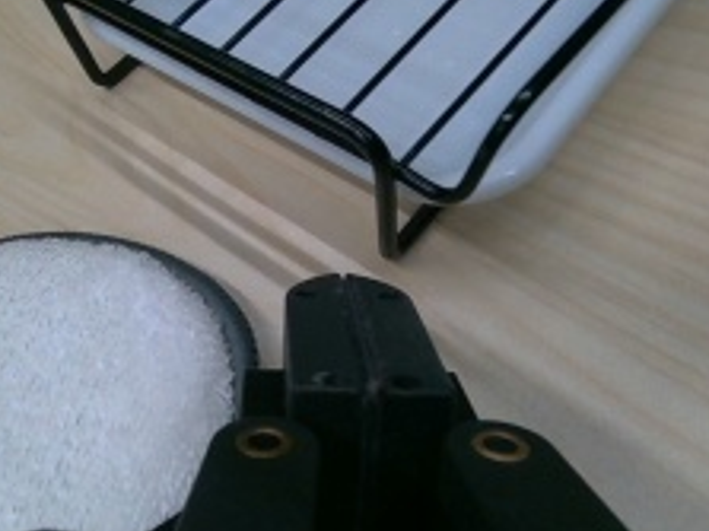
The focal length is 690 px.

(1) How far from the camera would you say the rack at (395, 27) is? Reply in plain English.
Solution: It's 6.4 inches away.
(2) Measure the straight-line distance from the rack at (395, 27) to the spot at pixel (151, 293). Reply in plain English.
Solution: The distance is about 3.3 inches.
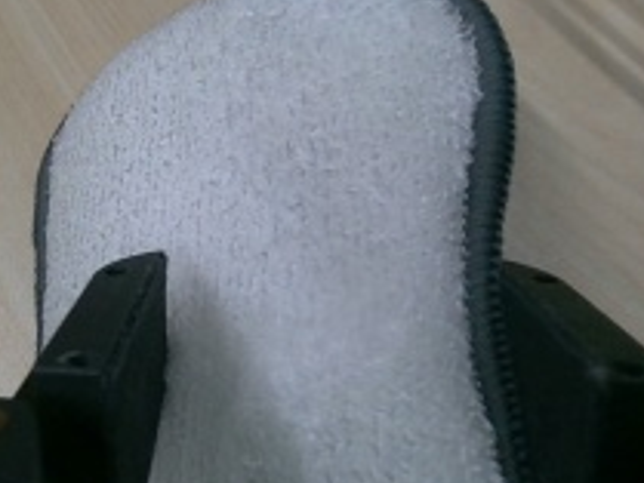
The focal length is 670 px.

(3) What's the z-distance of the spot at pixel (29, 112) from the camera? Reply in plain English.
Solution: Approximately 6.2 inches.
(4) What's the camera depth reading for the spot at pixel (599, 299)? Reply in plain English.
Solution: I'd say 5.2 inches.
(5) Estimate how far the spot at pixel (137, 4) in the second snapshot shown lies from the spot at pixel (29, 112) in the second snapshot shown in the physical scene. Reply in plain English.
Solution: About 1.6 inches apart.
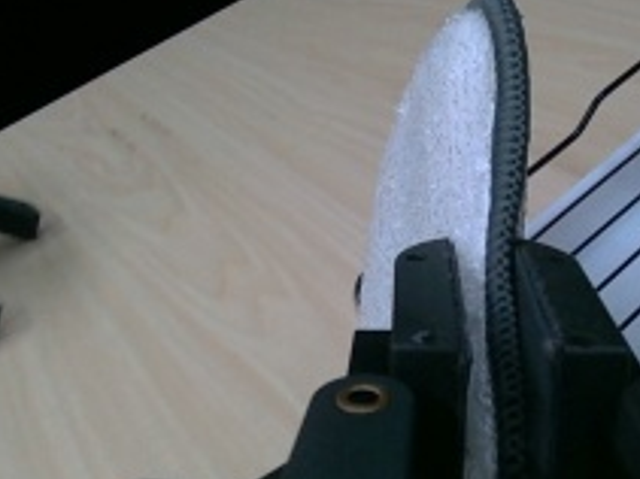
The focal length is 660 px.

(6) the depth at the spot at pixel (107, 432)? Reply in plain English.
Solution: 11.8 inches or so.
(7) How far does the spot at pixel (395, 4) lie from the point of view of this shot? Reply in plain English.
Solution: Around 20.5 inches.
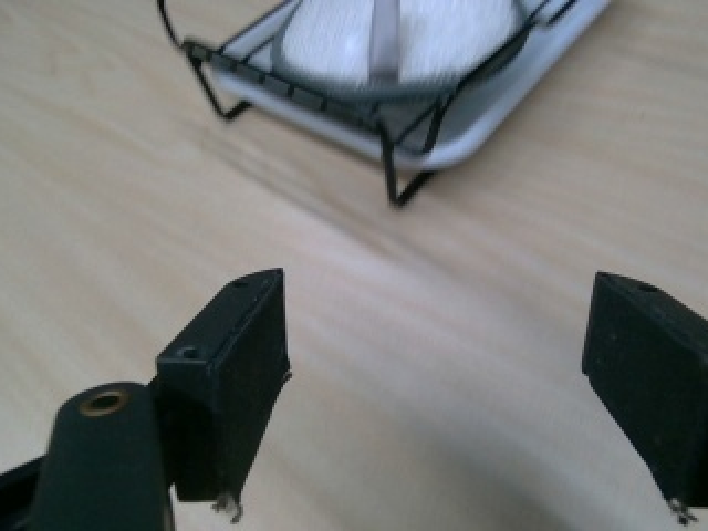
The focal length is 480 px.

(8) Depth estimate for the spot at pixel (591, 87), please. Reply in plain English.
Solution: 8.4 inches.
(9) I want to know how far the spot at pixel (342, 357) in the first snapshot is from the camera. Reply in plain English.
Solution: About 3.3 inches from the camera.
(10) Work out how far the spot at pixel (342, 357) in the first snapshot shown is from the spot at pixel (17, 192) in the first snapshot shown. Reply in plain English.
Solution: It's about 5.6 inches.
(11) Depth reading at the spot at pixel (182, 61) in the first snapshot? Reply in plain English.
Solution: I'd estimate 6.1 inches.
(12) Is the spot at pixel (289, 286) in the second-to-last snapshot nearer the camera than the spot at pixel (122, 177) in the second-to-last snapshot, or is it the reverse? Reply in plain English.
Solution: That would be the spot at pixel (289, 286) in the second-to-last snapshot.
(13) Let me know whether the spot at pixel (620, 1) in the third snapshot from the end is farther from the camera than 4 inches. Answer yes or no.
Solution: yes
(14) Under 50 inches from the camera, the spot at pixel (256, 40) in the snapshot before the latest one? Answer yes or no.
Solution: yes
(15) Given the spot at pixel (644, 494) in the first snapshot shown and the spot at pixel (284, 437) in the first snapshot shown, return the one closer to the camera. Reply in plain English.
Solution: It's the spot at pixel (284, 437) in the first snapshot shown.
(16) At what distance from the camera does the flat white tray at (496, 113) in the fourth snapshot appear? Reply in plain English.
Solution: Close to 7.0 inches.
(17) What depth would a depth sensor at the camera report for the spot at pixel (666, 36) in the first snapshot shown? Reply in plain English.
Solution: Somewhere near 7.6 inches.
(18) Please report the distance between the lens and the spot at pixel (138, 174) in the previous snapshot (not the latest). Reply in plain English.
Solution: 17.9 inches from the camera.
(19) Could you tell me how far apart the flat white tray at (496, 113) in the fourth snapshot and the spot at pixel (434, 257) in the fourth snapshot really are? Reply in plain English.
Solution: That's roughly 2.4 inches.
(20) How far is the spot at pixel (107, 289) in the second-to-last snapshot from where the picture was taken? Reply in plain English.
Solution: It's 14.7 inches away.
